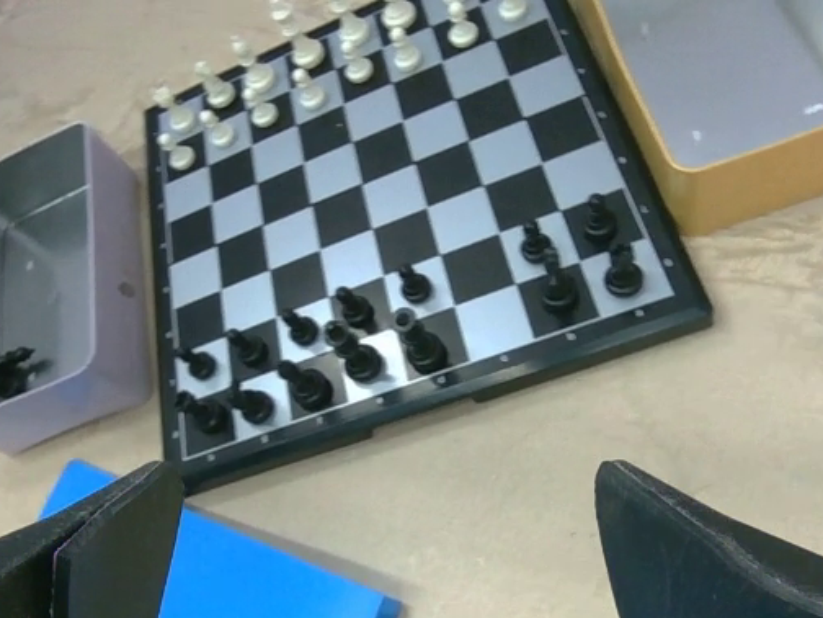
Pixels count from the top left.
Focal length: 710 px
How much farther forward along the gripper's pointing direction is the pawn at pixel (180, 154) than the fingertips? Approximately 32.5 cm.
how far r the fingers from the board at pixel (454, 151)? Approximately 28.2 cm.
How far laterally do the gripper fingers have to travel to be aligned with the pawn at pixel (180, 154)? Left 13.5 cm.
